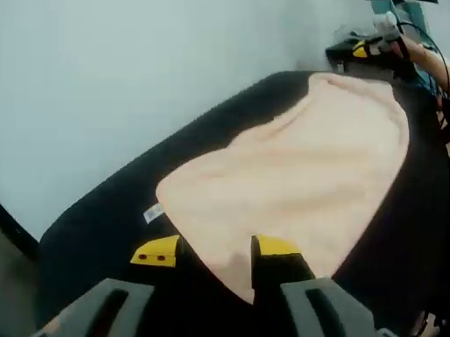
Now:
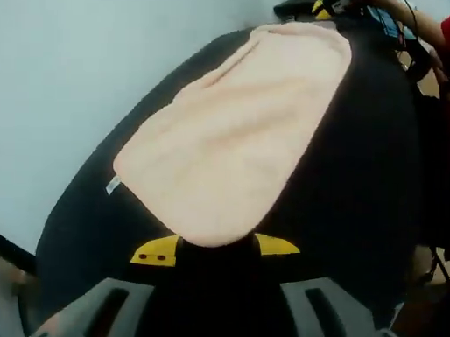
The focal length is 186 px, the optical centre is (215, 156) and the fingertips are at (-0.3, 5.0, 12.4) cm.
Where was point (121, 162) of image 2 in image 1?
[164, 192]
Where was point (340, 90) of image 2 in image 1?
[399, 176]
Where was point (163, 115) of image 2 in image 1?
[214, 159]
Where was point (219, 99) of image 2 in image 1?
[279, 159]
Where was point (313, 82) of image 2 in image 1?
[375, 161]
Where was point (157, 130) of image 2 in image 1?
[207, 173]
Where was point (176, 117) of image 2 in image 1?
[230, 165]
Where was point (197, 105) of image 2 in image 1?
[254, 158]
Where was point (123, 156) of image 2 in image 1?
[168, 186]
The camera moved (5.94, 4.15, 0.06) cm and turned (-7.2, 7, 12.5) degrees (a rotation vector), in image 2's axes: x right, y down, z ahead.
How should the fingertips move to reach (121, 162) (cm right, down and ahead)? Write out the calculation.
In image 1: (164, 192)
Lens distortion: too large to triangulate
Estimated depth ≈ 31.2 cm
Right of the camera ≈ -17.4 cm
Down from the camera ≈ 1.2 cm
Offset = (right, down, depth) - fingertips = (-17.4, 1.2, 31.2) - (-0.3, 5.0, 12.4) = (-17.1, -3.8, 18.8) cm
If I closed now, would that point be between the fingertips? no
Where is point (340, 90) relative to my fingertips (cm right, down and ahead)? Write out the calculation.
In image 1: (399, 176)
Lens distortion: too large to triangulate
Estimated depth ≈ 20.0 cm
Right of the camera ≈ 17.0 cm
Down from the camera ≈ -8.9 cm
Offset = (right, down, depth) - fingertips = (17.0, -8.9, 20.0) - (-0.3, 5.0, 12.4) = (17.3, -13.9, 7.6) cm
If I closed now, would that point be between the fingertips? no
